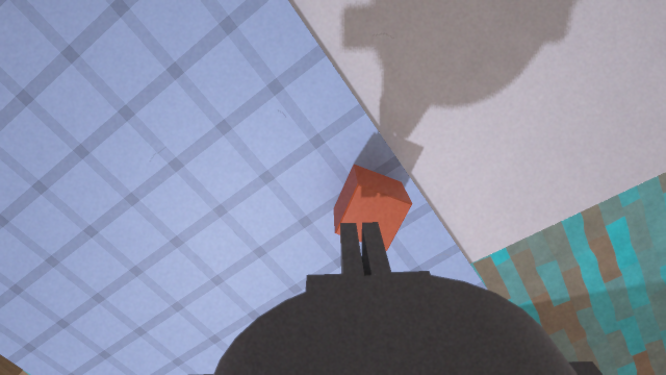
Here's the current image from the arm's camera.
Relative to the camera, the block at pixel (372, 203) sits at a depth of 16.7 cm.
The distance between the lens and the point at (594, 319) is 116.6 cm.
Seen from the camera, the point at (123, 164) lies at a depth of 18.6 cm.
